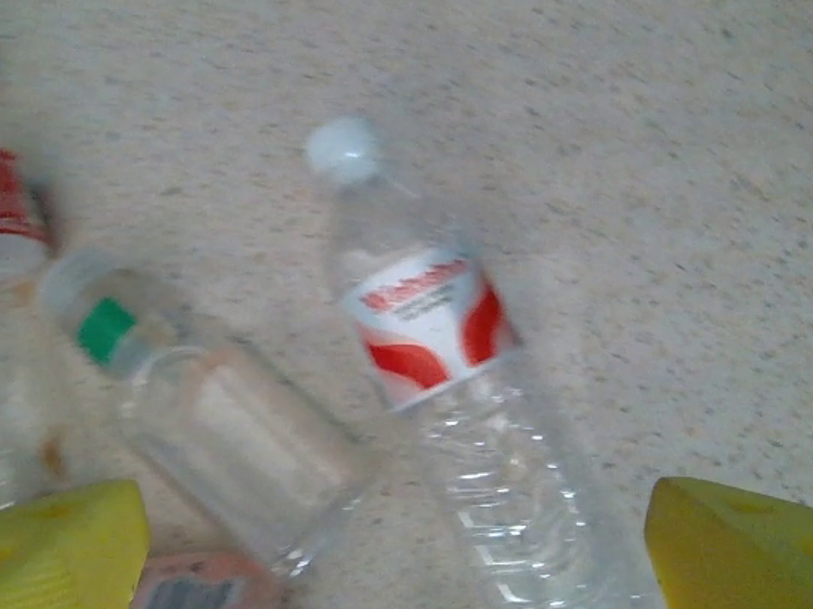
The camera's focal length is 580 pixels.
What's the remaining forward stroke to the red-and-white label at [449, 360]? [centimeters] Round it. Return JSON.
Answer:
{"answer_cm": 11}
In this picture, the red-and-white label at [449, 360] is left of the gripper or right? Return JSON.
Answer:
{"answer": "right"}
